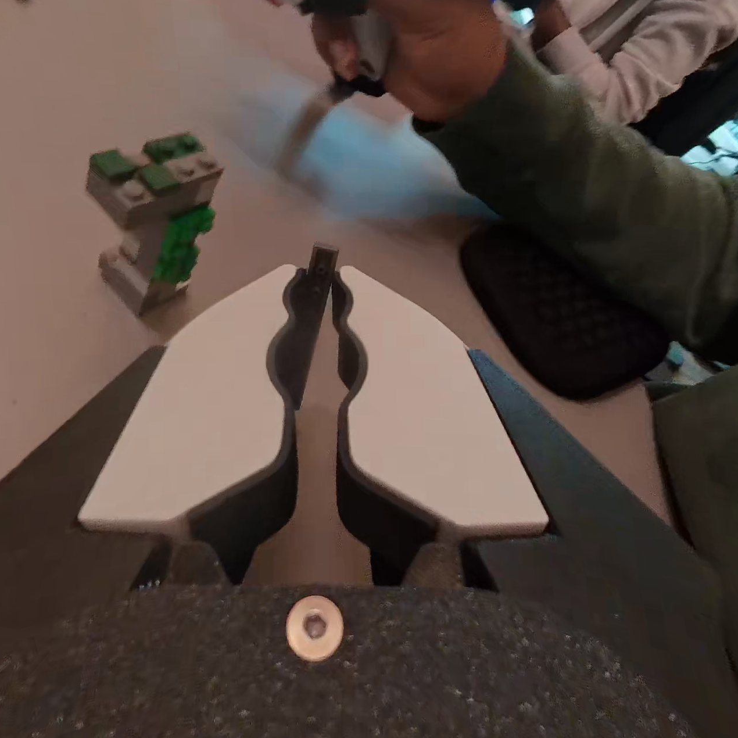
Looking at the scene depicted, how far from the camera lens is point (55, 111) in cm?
18.3

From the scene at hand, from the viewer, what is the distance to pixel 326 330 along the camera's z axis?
0.21 metres

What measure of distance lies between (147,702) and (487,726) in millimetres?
31

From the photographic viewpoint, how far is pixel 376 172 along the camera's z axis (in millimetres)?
301

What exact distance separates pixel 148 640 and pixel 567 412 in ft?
0.90

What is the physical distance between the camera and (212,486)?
0.07 m

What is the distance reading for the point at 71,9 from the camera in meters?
0.22

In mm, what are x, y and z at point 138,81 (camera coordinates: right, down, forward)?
(-124, -155, 220)

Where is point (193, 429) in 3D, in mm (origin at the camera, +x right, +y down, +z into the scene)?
(-29, 9, 76)

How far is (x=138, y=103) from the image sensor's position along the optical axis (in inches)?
8.39

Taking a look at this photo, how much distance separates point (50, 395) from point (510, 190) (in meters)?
0.28

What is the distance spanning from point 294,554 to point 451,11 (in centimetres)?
24.4

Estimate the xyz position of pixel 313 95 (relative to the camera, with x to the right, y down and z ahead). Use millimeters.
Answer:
(-40, -197, 307)

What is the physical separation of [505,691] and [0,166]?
0.22m

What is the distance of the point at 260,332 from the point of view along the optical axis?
0.10 m

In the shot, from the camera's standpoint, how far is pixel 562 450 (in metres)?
0.08

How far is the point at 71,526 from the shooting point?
2.42 inches
